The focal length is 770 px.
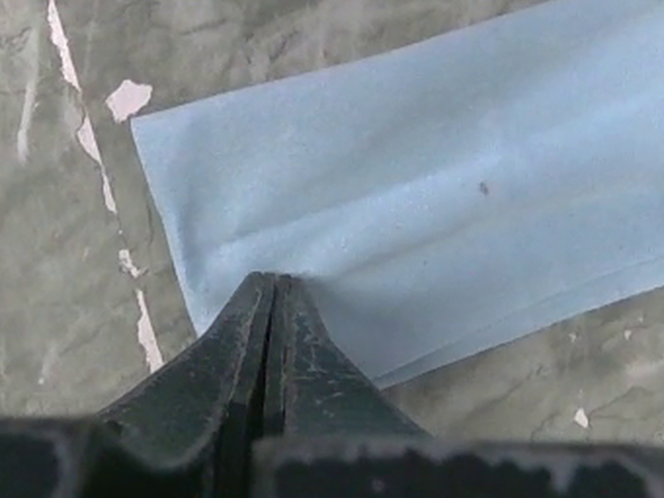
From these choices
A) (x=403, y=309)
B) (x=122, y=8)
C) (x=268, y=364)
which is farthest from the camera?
(x=403, y=309)

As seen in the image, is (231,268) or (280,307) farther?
(231,268)

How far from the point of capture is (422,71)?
152 millimetres

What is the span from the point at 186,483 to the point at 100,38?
0.116 meters

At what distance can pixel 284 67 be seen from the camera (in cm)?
14.7

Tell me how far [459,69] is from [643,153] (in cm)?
4.5

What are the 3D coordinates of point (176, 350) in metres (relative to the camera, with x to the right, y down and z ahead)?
(-0.031, 0.020, 0.154)

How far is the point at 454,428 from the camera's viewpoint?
0.551 feet

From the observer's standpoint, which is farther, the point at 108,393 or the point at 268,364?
the point at 108,393

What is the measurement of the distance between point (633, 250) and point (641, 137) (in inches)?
0.96

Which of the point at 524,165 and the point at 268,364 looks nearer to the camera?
the point at 268,364

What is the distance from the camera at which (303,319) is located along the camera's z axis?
0.118 meters

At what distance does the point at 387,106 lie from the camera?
15.2 cm

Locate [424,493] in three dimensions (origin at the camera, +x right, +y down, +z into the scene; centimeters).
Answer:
(0.4, 1.0, 3.3)

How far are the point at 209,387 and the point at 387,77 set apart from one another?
0.270 ft

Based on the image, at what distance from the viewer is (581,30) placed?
0.156 meters

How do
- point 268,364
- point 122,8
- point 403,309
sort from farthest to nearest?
point 403,309 > point 122,8 > point 268,364

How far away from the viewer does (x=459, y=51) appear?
15.3 centimetres

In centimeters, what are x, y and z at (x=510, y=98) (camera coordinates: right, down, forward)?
(3.7, -3.1, 15.6)

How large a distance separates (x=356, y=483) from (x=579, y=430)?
0.154 m

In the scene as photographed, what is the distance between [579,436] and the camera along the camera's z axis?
0.174 m

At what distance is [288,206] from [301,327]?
43mm

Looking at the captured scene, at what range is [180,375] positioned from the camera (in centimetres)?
9.5
